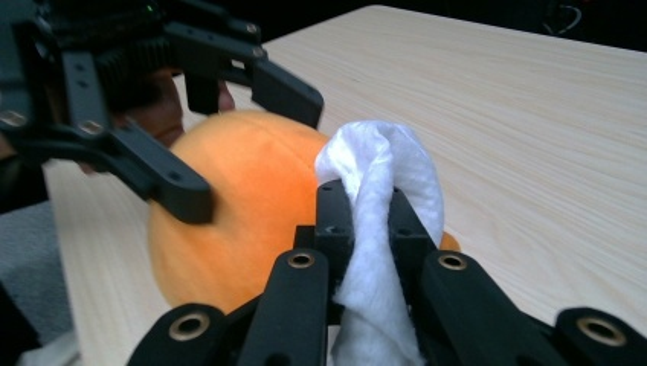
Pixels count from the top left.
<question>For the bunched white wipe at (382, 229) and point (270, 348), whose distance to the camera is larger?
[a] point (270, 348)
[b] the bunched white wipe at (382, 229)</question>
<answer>b</answer>
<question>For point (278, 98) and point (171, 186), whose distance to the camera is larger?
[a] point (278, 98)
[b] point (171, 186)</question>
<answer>a</answer>
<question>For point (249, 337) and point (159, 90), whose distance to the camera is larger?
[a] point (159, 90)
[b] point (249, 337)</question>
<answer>a</answer>
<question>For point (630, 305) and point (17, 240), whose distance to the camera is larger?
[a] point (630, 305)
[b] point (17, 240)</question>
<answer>b</answer>
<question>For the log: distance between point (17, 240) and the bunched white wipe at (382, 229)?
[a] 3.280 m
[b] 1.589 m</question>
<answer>b</answer>
